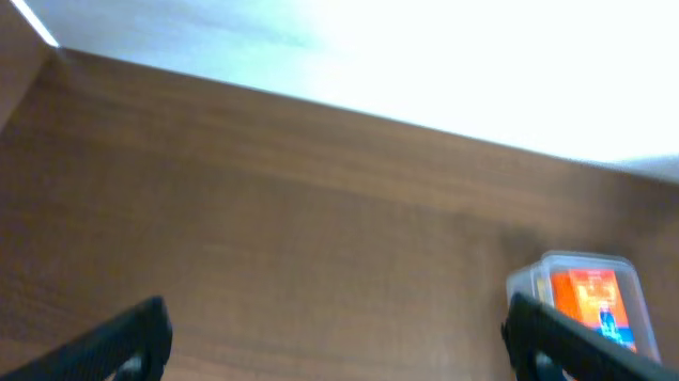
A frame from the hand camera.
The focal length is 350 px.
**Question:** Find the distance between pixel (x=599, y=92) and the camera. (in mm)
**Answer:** 489

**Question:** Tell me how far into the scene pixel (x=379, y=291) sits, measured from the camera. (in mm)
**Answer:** 493

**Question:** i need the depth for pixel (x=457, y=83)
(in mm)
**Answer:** 519

